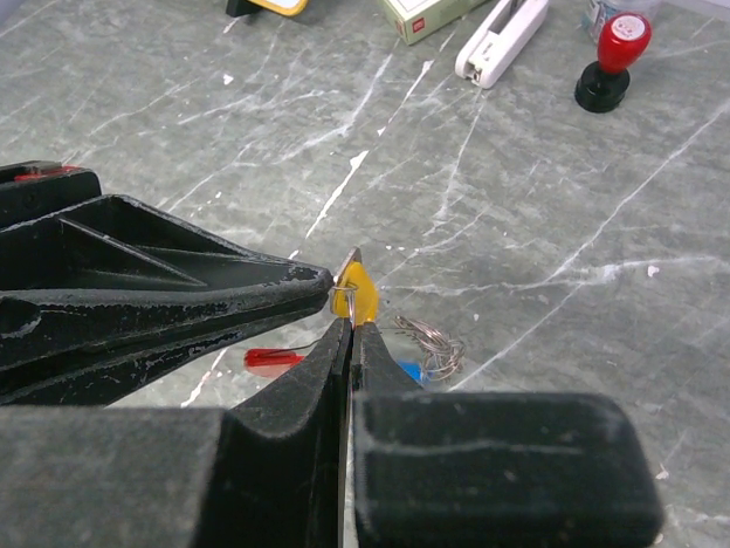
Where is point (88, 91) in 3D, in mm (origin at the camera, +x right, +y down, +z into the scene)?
(-306, -201, 509)

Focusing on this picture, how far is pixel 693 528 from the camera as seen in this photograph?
0.974 ft

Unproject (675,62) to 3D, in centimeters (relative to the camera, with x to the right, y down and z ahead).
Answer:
(27.9, -19.0, 40.3)

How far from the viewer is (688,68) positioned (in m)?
0.40

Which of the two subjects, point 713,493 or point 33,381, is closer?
point 33,381

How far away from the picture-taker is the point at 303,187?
0.42 meters

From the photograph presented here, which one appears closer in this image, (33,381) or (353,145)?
(33,381)

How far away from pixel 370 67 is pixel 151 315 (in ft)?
1.33

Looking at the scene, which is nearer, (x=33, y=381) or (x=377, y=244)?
(x=33, y=381)

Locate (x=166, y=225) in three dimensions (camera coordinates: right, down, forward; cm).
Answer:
(-6.6, -1.6, 15.3)

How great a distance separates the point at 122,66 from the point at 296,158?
0.826 feet

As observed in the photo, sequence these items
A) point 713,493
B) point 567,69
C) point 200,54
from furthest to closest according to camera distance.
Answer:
point 200,54 → point 567,69 → point 713,493

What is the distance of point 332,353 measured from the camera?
112 millimetres

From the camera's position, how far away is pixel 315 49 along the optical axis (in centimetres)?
47.4

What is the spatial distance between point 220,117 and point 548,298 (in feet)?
1.17

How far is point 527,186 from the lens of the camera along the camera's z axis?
0.39 meters

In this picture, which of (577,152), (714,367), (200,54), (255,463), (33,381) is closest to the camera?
(255,463)

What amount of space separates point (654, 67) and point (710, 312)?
0.23 metres

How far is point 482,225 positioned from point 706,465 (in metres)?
0.23

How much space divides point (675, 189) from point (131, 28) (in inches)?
23.12

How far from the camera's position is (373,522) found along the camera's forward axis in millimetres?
29

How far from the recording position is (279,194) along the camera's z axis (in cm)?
42.7

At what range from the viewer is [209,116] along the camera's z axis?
1.540ft
